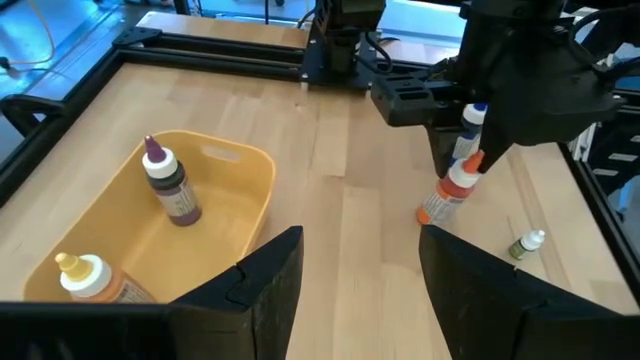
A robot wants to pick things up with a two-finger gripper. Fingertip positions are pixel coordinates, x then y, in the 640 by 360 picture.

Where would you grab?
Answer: [[499, 248], [546, 245]]

